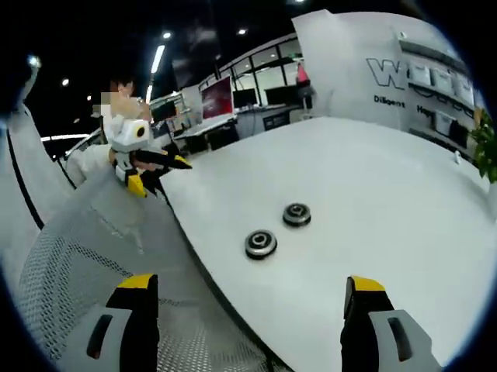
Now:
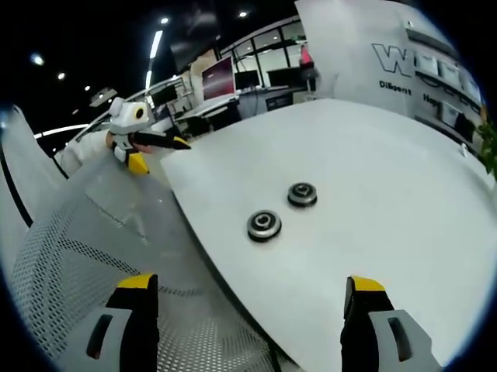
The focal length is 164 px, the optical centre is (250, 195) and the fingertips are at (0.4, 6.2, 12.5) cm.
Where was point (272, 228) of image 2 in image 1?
[268, 246]
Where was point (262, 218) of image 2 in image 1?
[258, 237]
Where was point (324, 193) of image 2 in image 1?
[318, 212]
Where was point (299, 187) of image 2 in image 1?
[293, 207]
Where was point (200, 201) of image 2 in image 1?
[199, 221]
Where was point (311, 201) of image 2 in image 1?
[305, 221]
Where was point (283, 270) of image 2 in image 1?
[280, 286]
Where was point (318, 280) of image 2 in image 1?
[313, 294]
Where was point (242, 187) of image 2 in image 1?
[239, 208]
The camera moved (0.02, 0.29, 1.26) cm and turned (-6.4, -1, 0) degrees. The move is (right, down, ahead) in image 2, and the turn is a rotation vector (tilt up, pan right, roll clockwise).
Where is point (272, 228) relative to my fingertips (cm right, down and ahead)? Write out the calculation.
Same point in image 1: (268, 246)
Lens distortion: small
Without the rotation = (268, 246) rotated by (6.4, 1, 0) degrees = (270, 227)
Disparity in x = 270 - 272 = -2 px, too small to triangulate
Estimated depth ≈ 19.0 cm
Right of the camera = (x - centre x) * depth / focal length = (272 - 250) * 19.0 / 164 = 2.5 cm
Down from the camera = (y - centre y) * depth / focal length = (228 - 195) * 19.0 / 164 = 3.8 cm
From the fingertips = (right, down, depth) - fingertips = (2.5, 3.8, 19.0) - (0.4, 6.2, 12.5) = (2.1, -2.4, 6.5) cm
If I closed now, would that point be between the fingertips? no
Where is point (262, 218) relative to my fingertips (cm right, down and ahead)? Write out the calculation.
Same point in image 1: (258, 237)
Lens distortion: small
Without the rotation = (258, 237) rotated by (6.4, 1, 0) degrees = (261, 218)
Disparity in x = 261 - 262 = -1 px, too small to triangulate
Estimated depth ≈ 20.4 cm
Right of the camera = (x - centre x) * depth / focal length = (262 - 250) * 20.4 / 164 = 1.5 cm
Down from the camera = (y - centre y) * depth / focal length = (218 - 195) * 20.4 / 164 = 2.9 cm
From the fingertips = (right, down, depth) - fingertips = (1.5, 2.9, 20.4) - (0.4, 6.2, 12.5) = (1.1, -3.3, 7.9) cm
If I closed now, would that point be between the fingertips? no
